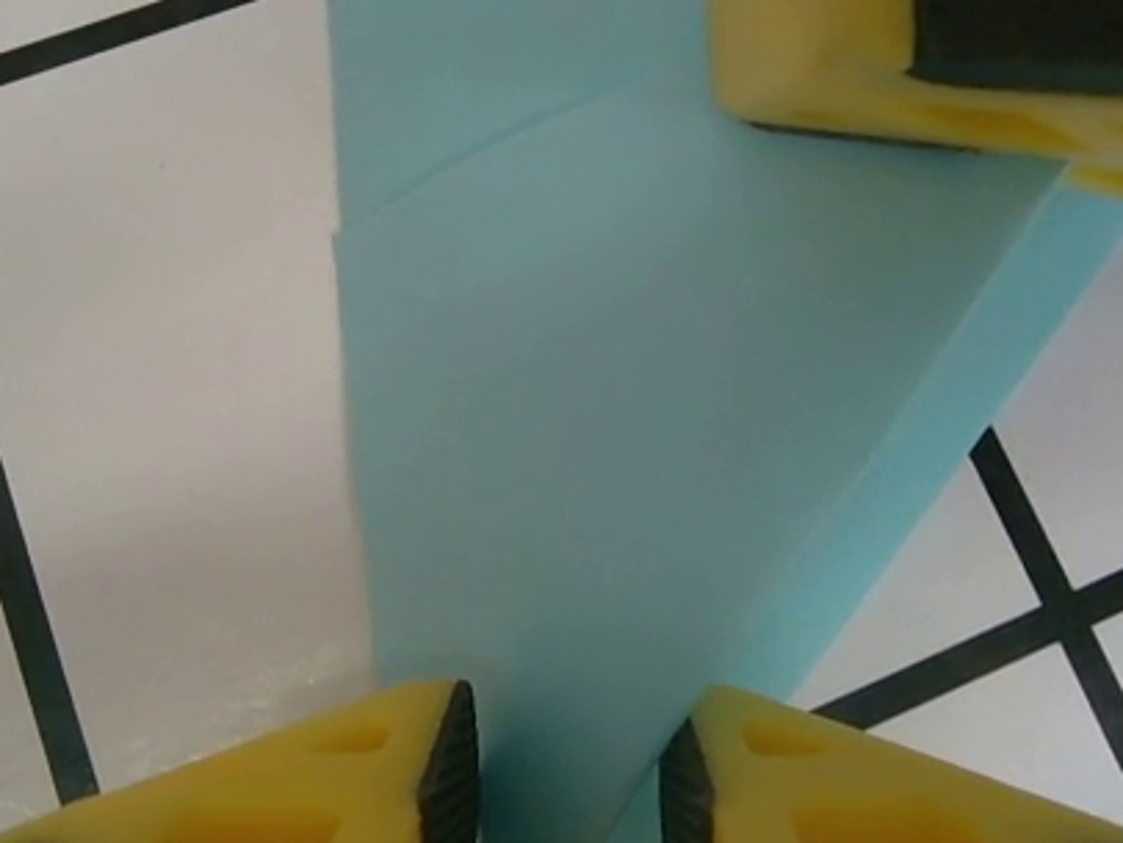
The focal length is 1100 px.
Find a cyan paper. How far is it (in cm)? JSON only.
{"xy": [587, 496], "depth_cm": 10.6}
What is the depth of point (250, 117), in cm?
12.4
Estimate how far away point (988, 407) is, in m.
0.12
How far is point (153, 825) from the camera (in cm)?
6.7
